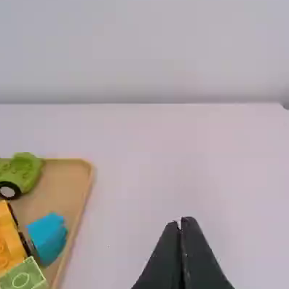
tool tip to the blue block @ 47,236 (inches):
8.9
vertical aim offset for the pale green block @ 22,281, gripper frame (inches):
5.9 down
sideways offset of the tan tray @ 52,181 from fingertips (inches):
6.7 left
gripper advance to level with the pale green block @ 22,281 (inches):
3.6
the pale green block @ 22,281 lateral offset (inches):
5.4 left
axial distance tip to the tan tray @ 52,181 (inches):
9.3
